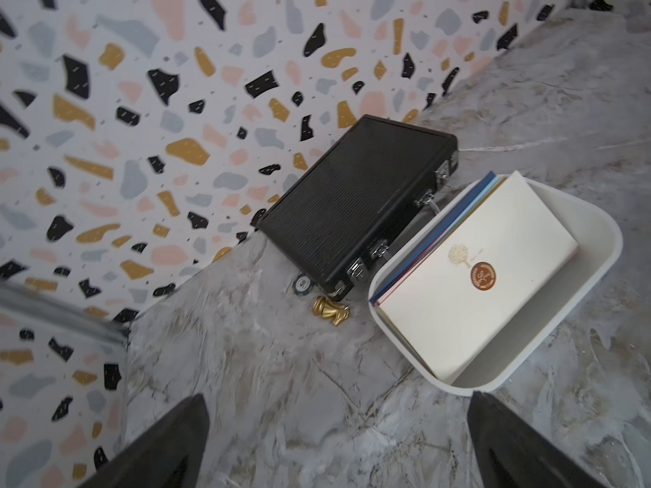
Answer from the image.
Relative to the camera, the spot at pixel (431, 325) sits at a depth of 28.4 cm.
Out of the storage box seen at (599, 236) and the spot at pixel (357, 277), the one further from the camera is the spot at pixel (357, 277).
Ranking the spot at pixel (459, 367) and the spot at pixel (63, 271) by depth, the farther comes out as the spot at pixel (63, 271).
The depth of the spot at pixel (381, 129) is 47.9 cm.
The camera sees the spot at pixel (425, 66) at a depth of 55.6 cm.
